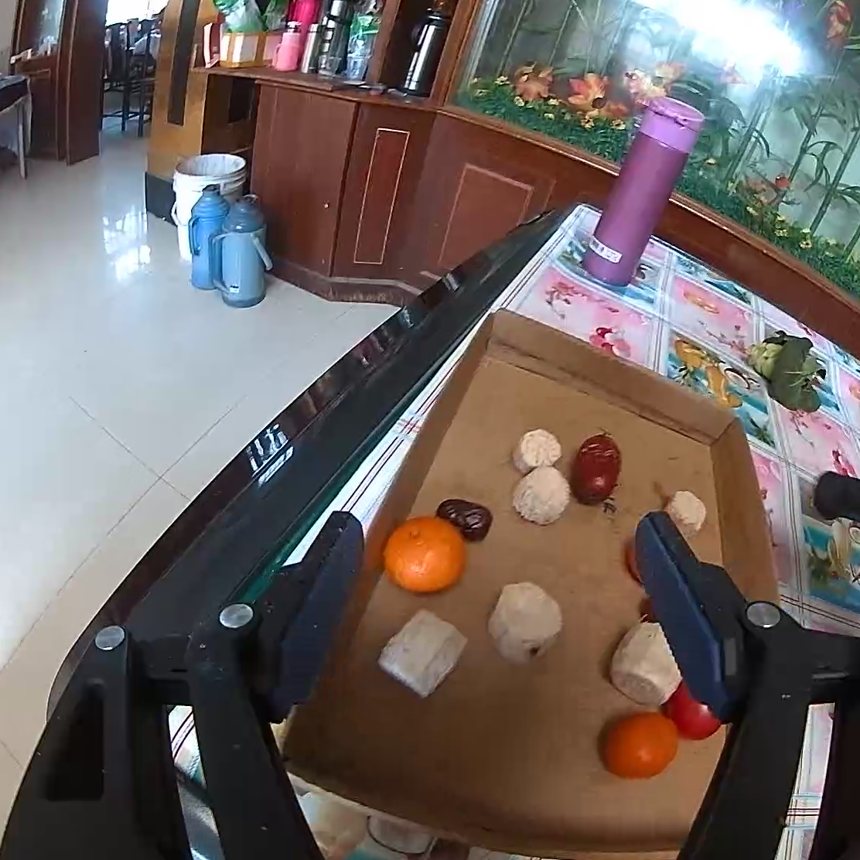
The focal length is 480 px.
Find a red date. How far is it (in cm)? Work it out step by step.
Location: (595, 467)
Opposite edges: (570, 467), (620, 474)
Span in the image = sqrt((620 - 570)**2 + (474 - 467)**2) = 50 px
Actual span ~ 2.9 cm
Depth = focal length * actual span / span in the image = 480 * 2.9 / 50 = 27.8 cm
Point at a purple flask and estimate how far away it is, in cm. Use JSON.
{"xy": [643, 195], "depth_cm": 46.5}
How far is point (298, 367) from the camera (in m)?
1.326
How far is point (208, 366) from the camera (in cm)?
121.8
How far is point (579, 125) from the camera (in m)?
1.232
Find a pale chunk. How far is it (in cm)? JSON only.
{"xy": [540, 495], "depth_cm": 24.1}
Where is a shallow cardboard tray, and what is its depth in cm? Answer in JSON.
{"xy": [725, 428], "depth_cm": 33.9}
